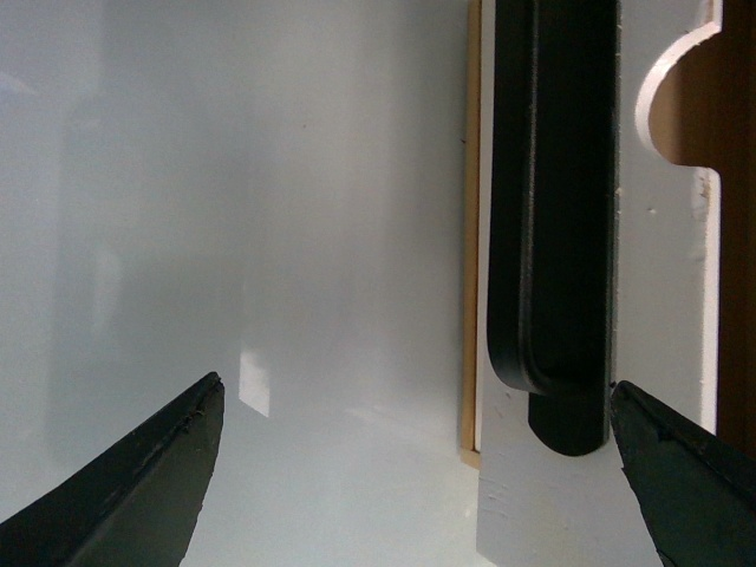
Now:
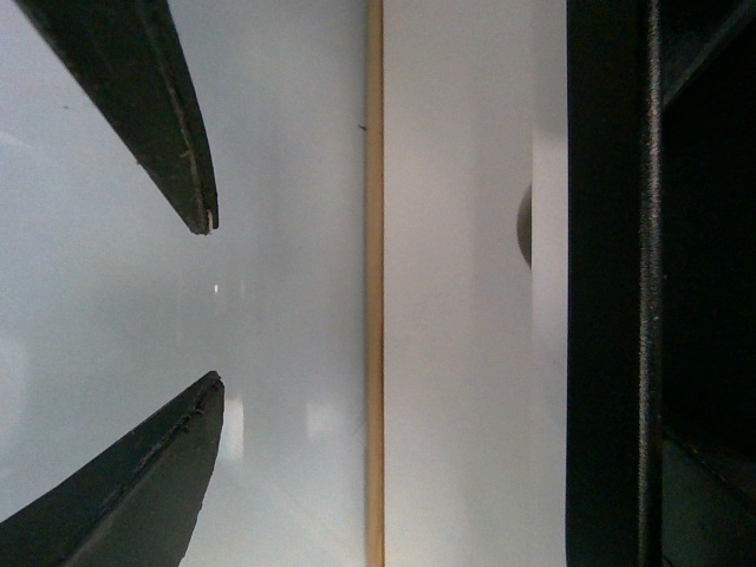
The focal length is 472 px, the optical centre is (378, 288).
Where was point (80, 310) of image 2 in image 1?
[316, 255]
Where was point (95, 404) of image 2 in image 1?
[320, 313]
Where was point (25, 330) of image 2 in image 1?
[291, 264]
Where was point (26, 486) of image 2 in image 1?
[288, 355]
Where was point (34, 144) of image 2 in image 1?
[301, 158]
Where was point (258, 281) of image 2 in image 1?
[404, 248]
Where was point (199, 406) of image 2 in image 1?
on the gripper
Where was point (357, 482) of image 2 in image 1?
[454, 391]
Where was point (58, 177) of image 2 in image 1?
[310, 177]
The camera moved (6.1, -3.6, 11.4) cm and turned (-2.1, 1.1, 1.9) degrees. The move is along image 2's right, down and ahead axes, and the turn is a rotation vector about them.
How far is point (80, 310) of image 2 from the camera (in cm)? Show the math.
Match in image 1: (316, 255)
Lens distortion: small
Without the rotation = (316, 255) rotated by (2.1, -1.1, -1.9) degrees = (305, 240)
Shift in x = 305 - 80 = 225 px
Pixels from centre = 305 - 378 = -73 px
Depth = (focal length · move right - pixels from centre · move ahead) / shift = (472 · 6.1 - (-73) · 11.4) / 225 = (2879.2 - (-832.2)) / 225 = 3711.4 / 225 = 16.5 cm
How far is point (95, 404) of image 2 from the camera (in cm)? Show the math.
Match in image 1: (320, 313)
Lens distortion: small
Without the rotation = (320, 313) rotated by (2.1, -1.1, -1.9) degrees = (311, 298)
Shift in x = 311 - 95 = 216 px
Pixels from centre = 311 - 378 = -67 px
Depth = (focal length · move right - pixels from centre · move ahead) / shift = (472 · 6.1 - (-67) · 11.4) / 216 = (2879.2 - (-763.8)) / 216 = 3643 / 216 = 16.9 cm
